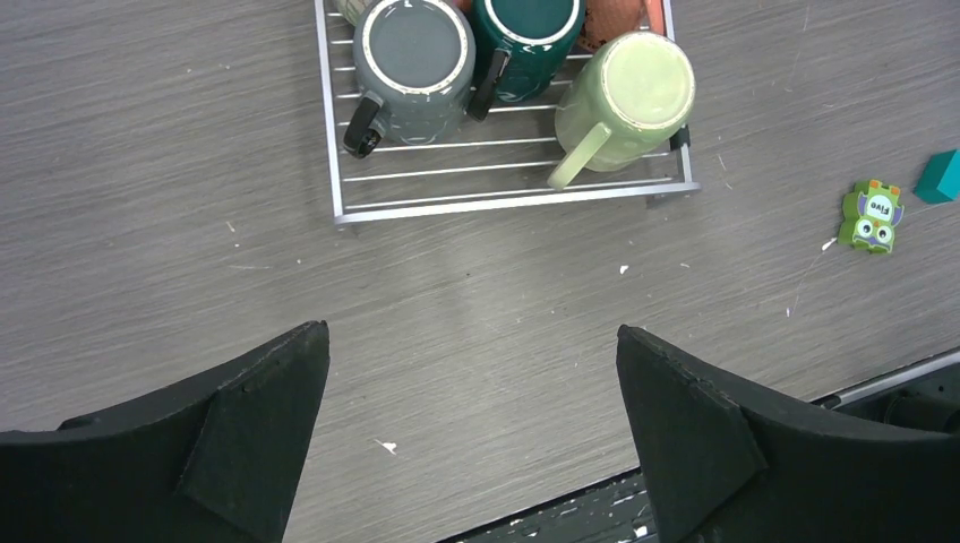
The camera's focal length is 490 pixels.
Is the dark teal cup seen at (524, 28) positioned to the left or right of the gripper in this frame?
right

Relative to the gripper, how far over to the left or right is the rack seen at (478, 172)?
1 mm to the right

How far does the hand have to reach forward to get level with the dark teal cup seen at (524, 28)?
271 mm

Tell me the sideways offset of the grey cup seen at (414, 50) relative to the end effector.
42 mm to the left

